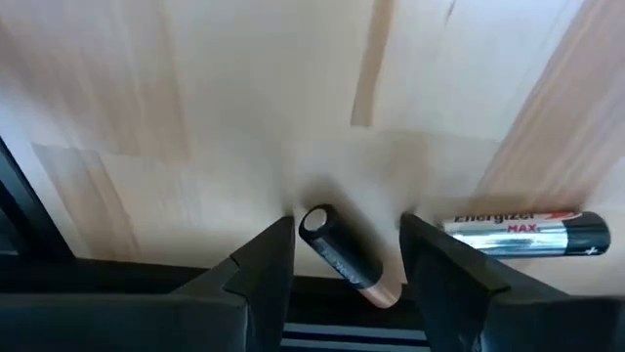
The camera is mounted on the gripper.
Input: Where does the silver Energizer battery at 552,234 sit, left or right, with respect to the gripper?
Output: right
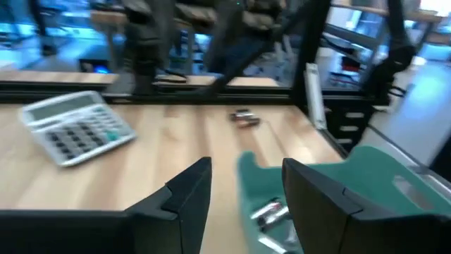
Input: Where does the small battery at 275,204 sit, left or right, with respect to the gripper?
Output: right
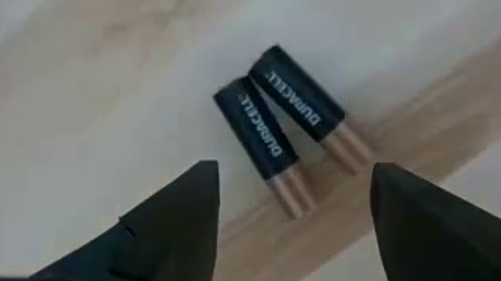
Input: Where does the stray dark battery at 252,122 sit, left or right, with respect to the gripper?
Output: left
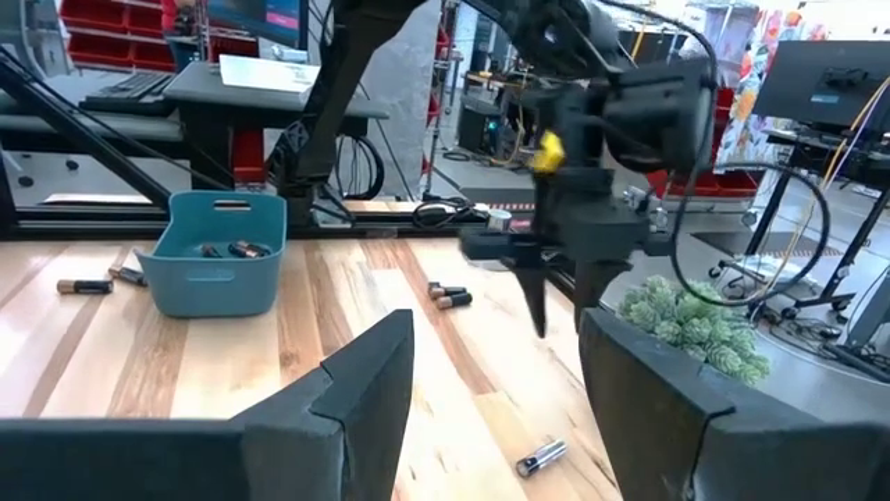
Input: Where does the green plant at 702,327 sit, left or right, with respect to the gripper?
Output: right
